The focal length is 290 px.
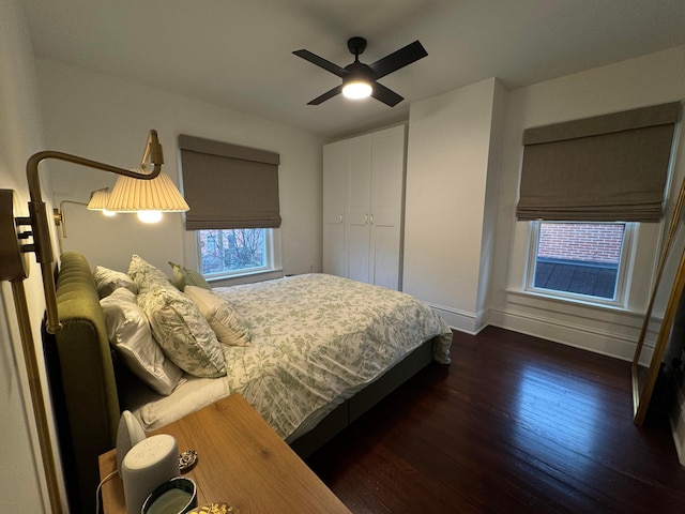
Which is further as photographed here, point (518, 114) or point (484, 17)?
point (518, 114)

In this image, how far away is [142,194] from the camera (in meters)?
0.95

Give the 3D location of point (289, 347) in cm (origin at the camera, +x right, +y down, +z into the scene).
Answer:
(-28, 48, 151)

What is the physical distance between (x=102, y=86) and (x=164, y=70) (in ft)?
1.93

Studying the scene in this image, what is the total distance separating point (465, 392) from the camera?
2.12 m

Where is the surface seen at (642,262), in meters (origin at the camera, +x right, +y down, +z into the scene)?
(2.63, 0.05, 2.50)

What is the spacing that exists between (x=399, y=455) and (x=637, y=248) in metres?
2.72

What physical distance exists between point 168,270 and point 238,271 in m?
0.83

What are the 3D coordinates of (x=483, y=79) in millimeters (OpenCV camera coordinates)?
(1349, -1697, 2734)

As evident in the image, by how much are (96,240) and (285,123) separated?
8.29 feet

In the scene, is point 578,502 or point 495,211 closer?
point 578,502

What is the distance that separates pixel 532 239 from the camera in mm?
3041

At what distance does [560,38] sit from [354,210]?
2559mm

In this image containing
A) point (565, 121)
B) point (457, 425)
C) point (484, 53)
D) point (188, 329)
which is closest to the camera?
point (188, 329)

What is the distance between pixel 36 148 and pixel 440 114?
3.25 meters

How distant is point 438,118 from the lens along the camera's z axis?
3094 mm

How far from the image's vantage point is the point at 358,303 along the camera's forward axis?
2148mm

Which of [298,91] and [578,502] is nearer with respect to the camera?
[578,502]

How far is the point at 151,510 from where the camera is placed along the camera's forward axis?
0.64 m

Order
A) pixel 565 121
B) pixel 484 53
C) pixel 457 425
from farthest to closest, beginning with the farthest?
1. pixel 565 121
2. pixel 484 53
3. pixel 457 425

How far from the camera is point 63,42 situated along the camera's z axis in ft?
6.94

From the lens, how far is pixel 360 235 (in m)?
3.99

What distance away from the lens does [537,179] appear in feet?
9.48
